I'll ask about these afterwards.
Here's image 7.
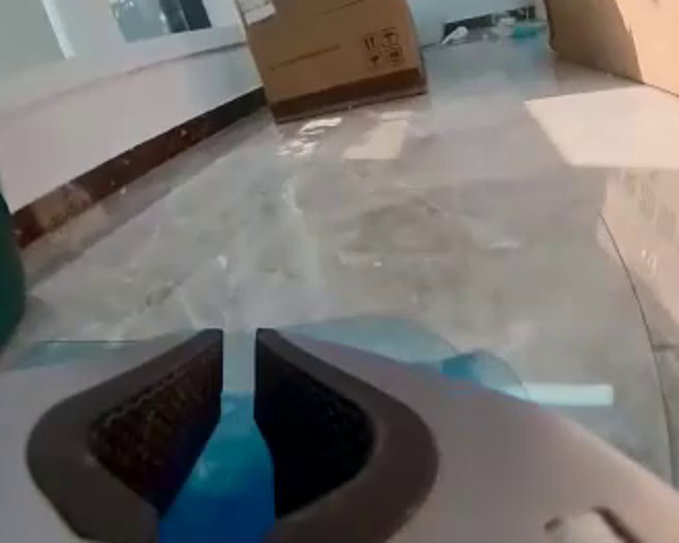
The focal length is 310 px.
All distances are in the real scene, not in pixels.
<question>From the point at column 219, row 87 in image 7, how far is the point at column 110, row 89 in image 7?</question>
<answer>49.4 centimeters</answer>
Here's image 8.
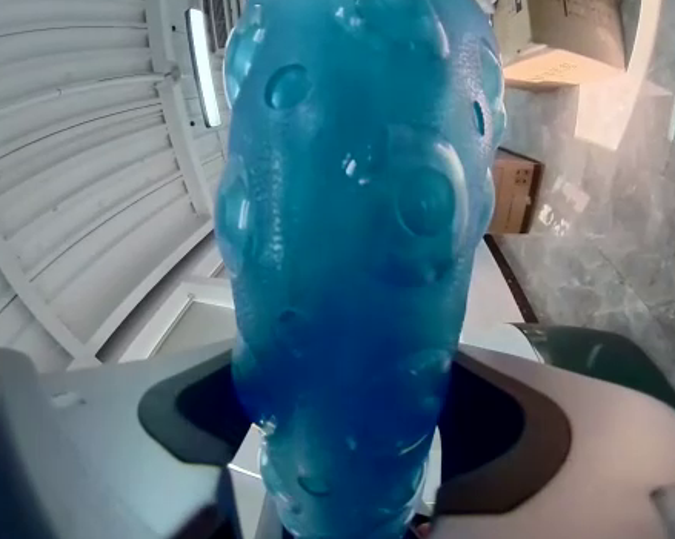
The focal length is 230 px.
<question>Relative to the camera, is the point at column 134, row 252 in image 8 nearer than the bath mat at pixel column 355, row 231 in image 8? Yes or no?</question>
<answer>no</answer>
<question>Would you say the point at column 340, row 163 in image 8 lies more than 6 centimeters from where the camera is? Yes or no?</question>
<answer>no</answer>
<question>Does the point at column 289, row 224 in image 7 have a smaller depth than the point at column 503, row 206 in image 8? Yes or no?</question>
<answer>yes</answer>
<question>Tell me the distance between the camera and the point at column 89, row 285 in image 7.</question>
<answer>33.4 centimeters</answer>
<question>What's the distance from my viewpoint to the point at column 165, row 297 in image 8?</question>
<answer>173.7 centimeters</answer>
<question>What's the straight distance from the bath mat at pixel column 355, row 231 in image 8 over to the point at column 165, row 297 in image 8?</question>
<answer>224.1 centimeters</answer>
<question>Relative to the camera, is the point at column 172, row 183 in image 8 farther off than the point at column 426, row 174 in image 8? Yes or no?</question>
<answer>yes</answer>
